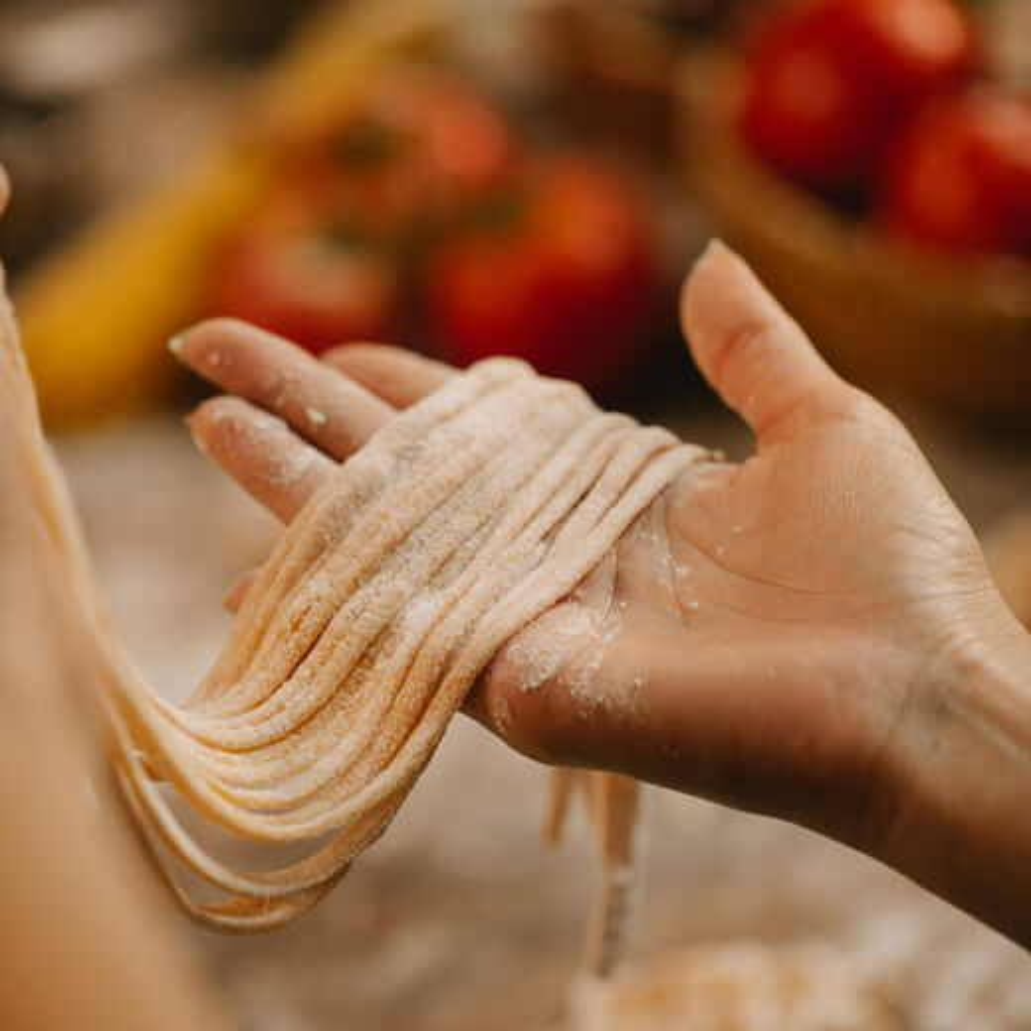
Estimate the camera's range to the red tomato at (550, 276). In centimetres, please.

About 50.9 cm from the camera.

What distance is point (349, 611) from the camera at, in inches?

Somewhere near 11.2 in.

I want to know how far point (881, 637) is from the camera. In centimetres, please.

Maybe 28.0 cm.

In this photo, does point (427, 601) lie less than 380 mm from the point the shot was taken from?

Yes

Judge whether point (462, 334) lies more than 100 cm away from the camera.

No

